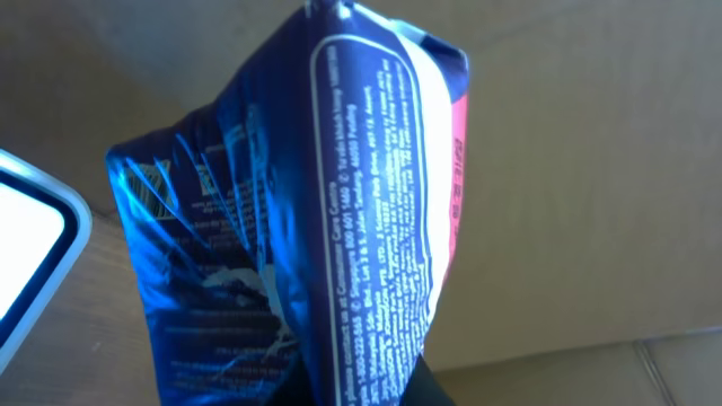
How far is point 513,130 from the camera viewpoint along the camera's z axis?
267 millimetres

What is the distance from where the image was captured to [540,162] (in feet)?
0.966

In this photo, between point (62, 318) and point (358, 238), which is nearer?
point (358, 238)

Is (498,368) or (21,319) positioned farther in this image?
(498,368)

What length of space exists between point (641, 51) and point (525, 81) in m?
0.067

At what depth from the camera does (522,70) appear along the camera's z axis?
22.9 cm

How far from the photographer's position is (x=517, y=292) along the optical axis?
0.484 meters

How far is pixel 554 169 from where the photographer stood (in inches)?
11.83

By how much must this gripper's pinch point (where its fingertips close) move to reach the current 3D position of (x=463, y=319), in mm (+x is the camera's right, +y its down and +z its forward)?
(159, 144, 456)

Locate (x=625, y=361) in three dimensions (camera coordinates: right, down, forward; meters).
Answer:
(0.465, 0.278, 0.629)

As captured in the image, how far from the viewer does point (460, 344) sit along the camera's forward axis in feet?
2.086

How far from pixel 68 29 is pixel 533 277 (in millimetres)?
492

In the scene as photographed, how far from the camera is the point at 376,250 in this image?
2.44 inches

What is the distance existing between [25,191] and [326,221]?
0.612 ft

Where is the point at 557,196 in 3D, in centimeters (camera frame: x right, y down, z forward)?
(18.1, -0.4, 32.9)

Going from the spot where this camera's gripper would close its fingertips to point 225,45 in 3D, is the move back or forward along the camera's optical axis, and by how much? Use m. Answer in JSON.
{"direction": "forward", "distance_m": 0.113}

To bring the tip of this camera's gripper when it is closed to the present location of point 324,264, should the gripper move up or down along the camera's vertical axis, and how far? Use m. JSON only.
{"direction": "up", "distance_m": 0.024}

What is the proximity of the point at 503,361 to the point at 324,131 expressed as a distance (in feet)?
2.541

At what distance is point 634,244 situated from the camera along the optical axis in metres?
0.389

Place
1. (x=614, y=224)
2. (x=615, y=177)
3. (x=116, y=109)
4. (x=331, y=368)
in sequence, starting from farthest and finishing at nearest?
(x=614, y=224) → (x=615, y=177) → (x=116, y=109) → (x=331, y=368)

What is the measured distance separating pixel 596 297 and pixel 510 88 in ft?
1.309

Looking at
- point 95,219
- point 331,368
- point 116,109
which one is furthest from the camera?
point 95,219

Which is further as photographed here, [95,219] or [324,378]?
[95,219]

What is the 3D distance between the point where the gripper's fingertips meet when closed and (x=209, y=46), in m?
0.188

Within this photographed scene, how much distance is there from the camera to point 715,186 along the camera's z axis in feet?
1.036

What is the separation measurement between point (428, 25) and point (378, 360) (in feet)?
0.633

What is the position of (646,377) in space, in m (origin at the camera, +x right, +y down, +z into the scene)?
(0.491, 0.298, 0.615)
